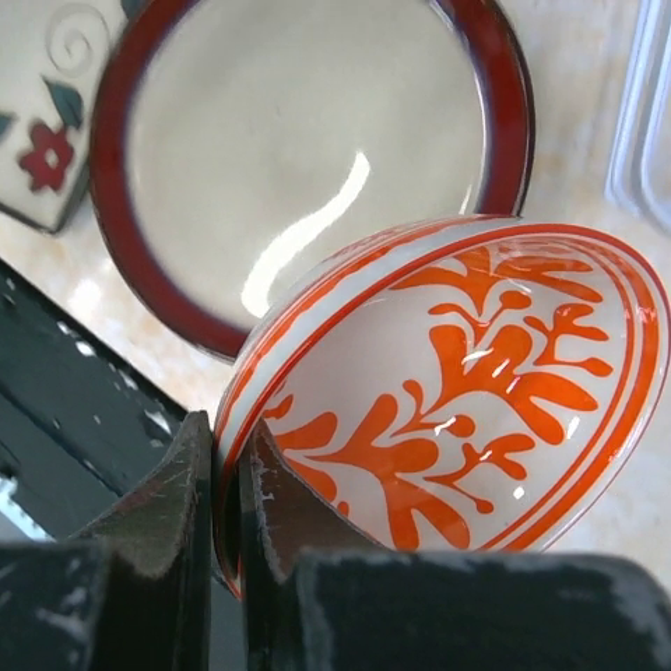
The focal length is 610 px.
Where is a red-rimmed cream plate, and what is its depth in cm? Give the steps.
Pixel: (309, 122)
Edges: (92, 178), (526, 178)
Size in the image = 526 - 92 = 434 px
Physical size: about 20.0 cm
Distance = focal length * physical size / size in the image = 610 * 20.0 / 434 = 28.1 cm
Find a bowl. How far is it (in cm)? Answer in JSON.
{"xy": [449, 369], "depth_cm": 16.3}
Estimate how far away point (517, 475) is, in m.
0.169
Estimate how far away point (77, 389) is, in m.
0.360
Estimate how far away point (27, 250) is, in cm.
36.2
